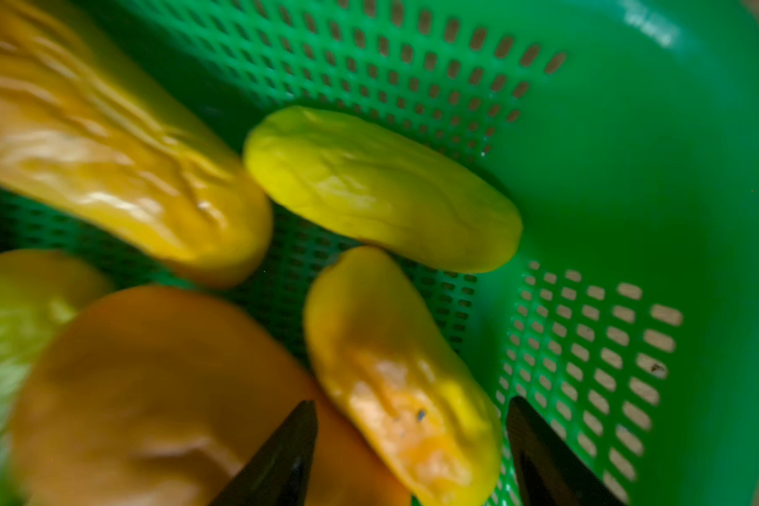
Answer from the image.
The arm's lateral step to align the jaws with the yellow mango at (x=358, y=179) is 0.021 m to the left.
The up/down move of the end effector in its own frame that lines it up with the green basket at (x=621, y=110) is 0.085 m up.
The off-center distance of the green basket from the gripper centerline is 0.059 m to the right.
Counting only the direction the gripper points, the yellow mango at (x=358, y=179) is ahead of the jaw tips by 0.060 m.
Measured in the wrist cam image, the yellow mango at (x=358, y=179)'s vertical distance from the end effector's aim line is 0.059 m up.
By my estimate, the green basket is 0.078 m from the camera.
